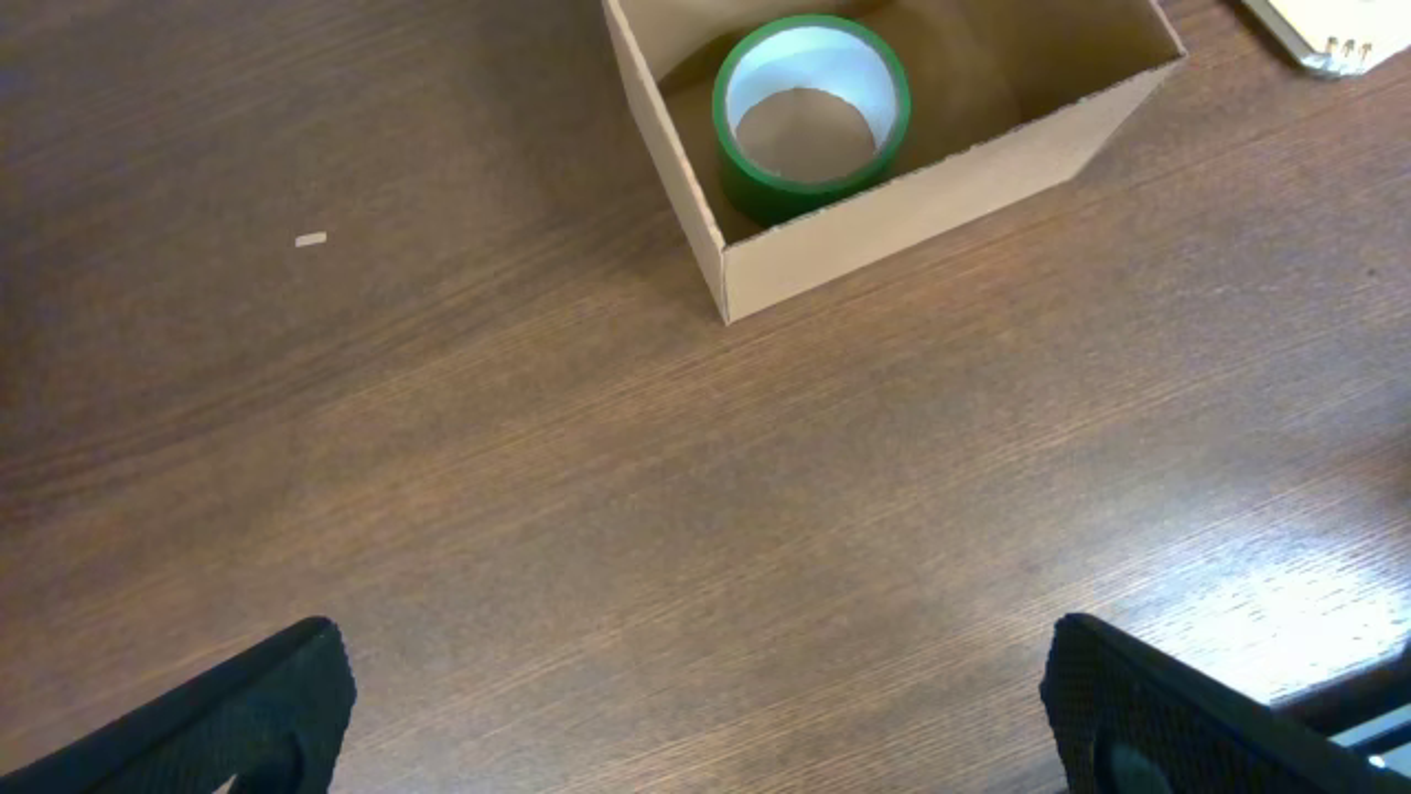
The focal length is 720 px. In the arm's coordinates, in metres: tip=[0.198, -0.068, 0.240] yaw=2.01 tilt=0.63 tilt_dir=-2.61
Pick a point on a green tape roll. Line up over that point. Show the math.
Green tape roll: at (816, 51)
Spot straight below the gripper: (740, 560)
Offset right in the image ≈ 0.037 m
Offset up in the image ≈ 0.243 m
Image right, in the arm's axes = (cos(yaw), sin(yaw)) = (cos(2.01), sin(2.01)) = (-0.425, 0.905)
Image up, in the arm's axes = (-sin(yaw), cos(yaw)) = (-0.905, -0.425)
Move = offset right * image right + offset up * image up = 0.037 * (-0.425, 0.905) + 0.243 * (-0.905, -0.425) = (-0.236, -0.070) m
Goal = tip + move = (0.198, -0.068) + (-0.236, -0.070) = (-0.038, -0.138) m
Length of the move = sqrt((-0.236)^2 + (-0.070)^2) = 0.246 m
Lined up before moving (within 0.02 m)? 0.246 >= 0.02, so no
